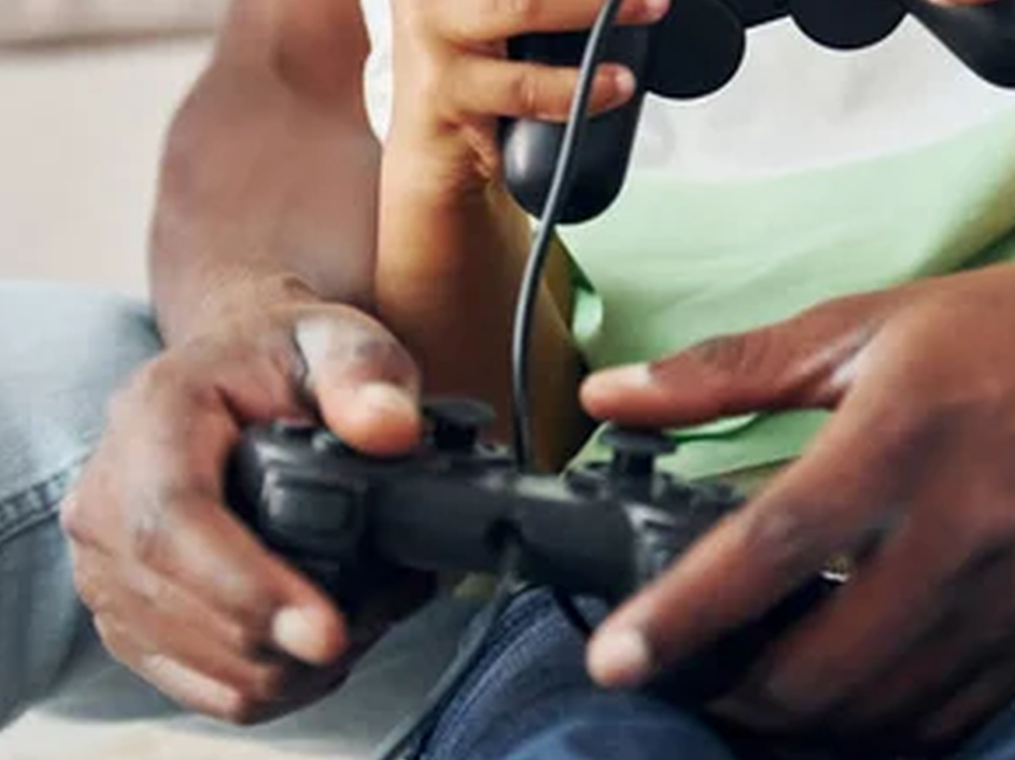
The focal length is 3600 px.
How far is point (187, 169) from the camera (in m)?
1.178
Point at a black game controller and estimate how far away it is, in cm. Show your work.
Pixel: (488, 513)
Endpoints: (229, 471), (831, 583)
Size in the image = √((831 − 229)² + (583 − 471)²) = 612 px
Physical size ≈ 14.2 cm
Depth = focal length × physical size / size in the image = 3600 × 14.2 / 612 = 83.5 cm
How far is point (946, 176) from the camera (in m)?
1.038
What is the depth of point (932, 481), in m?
0.827
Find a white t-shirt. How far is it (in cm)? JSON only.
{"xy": [894, 99], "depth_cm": 106.7}
